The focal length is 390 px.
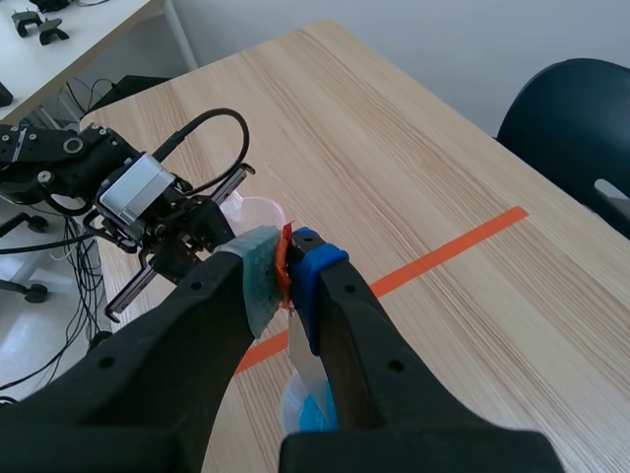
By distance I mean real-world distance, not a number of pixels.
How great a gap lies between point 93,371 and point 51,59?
3.920 ft

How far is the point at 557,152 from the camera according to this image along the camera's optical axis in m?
0.599

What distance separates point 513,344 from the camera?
0.402 metres

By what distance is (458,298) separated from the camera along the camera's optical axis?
0.442m

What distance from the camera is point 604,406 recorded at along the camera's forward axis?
357 mm

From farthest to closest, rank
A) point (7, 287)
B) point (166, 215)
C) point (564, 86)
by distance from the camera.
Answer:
point (7, 287)
point (564, 86)
point (166, 215)

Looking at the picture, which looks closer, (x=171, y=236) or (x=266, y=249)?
(x=266, y=249)

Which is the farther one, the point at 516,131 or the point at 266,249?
the point at 516,131

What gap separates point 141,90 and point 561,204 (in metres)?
1.314

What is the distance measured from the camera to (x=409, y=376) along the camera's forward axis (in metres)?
0.064

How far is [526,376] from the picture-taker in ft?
1.254

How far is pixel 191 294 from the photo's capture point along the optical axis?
0.084 metres

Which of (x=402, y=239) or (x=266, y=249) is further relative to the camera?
(x=402, y=239)

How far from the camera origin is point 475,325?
0.420 meters

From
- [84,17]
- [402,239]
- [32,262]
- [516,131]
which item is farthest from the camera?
[32,262]

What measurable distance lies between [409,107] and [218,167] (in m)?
0.337

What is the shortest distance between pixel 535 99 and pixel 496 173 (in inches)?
6.62

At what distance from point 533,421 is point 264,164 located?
492mm

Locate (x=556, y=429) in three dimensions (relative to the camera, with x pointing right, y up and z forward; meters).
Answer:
(0.218, -0.180, 0.352)

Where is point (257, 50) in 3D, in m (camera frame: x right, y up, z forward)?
(-0.141, 0.405, 0.844)

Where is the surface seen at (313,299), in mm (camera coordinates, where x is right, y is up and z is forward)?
(-2, -17, 104)

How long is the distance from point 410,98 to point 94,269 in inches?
51.57

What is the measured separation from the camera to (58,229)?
160.0 cm
